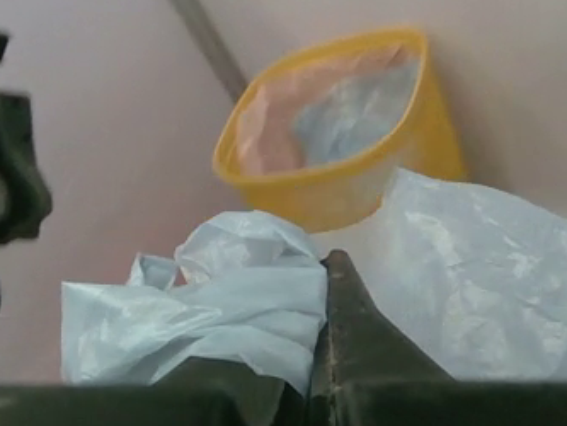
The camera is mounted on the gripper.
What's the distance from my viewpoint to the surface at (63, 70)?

0.938 m

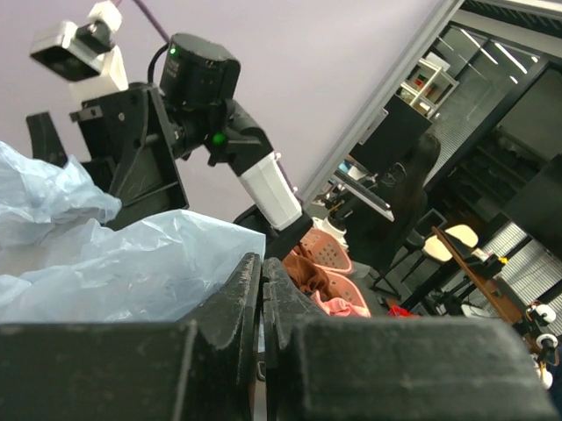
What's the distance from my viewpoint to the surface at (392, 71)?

0.863 m

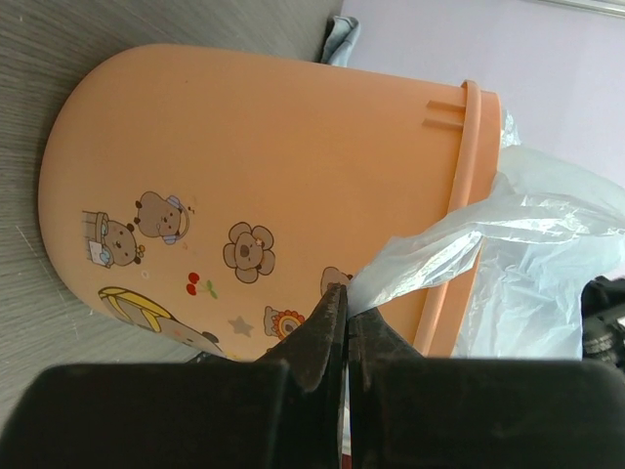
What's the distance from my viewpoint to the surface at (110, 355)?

0.371 m

